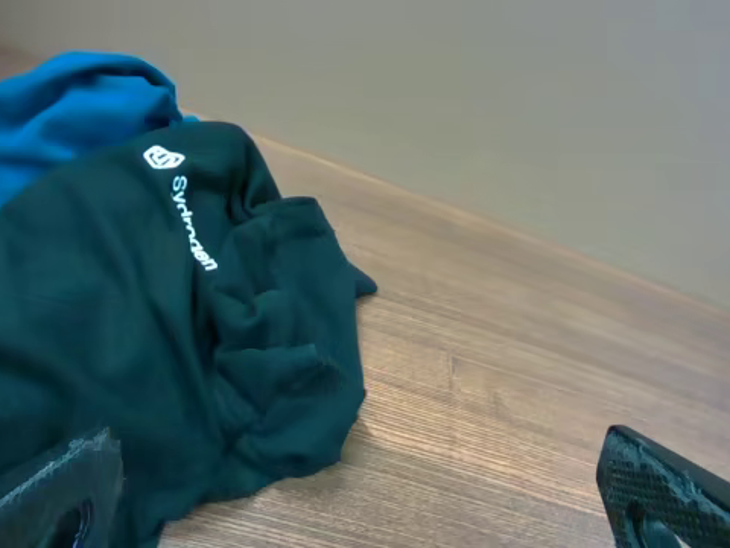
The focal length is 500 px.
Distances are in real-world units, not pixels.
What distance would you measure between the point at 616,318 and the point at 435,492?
1.117 ft

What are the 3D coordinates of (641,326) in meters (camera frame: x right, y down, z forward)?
(0.295, 0.056, 0.526)

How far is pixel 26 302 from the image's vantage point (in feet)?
0.69

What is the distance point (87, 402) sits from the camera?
201 millimetres

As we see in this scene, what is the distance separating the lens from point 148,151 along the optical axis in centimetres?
30.7

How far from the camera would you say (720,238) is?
596 mm

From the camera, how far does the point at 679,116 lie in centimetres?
52.4

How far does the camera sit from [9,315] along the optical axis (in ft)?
0.66

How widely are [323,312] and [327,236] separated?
6.1cm

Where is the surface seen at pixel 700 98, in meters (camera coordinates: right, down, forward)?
(0.350, -0.183, 0.510)

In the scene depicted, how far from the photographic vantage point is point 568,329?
18.44 inches

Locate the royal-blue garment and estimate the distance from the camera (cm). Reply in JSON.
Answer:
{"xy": [29, 130], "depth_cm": 30.1}

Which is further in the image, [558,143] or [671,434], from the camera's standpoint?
[558,143]

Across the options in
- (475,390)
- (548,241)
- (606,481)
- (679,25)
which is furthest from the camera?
(548,241)

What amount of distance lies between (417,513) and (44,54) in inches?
25.37

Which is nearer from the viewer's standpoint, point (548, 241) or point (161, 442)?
point (161, 442)

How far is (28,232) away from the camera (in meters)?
0.25

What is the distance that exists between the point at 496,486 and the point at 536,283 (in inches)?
10.85
